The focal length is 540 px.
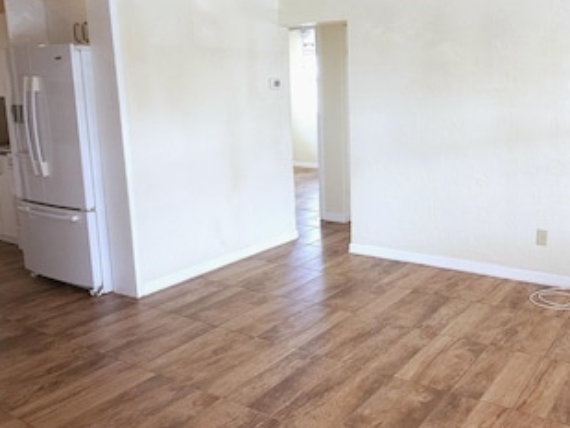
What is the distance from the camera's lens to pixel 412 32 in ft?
14.0

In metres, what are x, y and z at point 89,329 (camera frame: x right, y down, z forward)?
(-1.24, 0.74, 3.86)

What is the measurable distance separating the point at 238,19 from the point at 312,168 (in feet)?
17.4

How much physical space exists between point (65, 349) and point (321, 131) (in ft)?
11.8

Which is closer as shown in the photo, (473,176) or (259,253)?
(473,176)

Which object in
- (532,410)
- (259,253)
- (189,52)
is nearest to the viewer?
(532,410)

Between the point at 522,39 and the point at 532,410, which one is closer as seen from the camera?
the point at 532,410

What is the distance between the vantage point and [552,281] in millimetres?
3930

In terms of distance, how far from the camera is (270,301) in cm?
409

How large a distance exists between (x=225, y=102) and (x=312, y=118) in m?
5.32

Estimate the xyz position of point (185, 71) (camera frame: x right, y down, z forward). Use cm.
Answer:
(-76, -114, 439)

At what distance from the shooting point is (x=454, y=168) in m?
4.28

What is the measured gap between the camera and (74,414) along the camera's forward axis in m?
2.87

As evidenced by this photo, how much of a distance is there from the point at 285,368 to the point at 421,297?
4.31ft

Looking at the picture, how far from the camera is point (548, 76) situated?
365 cm

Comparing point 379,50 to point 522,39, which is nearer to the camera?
point 522,39

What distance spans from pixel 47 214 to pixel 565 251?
157 inches

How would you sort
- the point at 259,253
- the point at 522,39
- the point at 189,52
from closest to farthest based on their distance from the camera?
1. the point at 522,39
2. the point at 189,52
3. the point at 259,253

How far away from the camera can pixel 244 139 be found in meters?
4.97

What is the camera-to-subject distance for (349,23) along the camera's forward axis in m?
4.58

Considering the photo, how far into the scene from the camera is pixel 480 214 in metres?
4.21

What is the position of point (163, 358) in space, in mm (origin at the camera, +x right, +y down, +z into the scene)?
(-676, 829, 3354)

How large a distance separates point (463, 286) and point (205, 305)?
76.4 inches
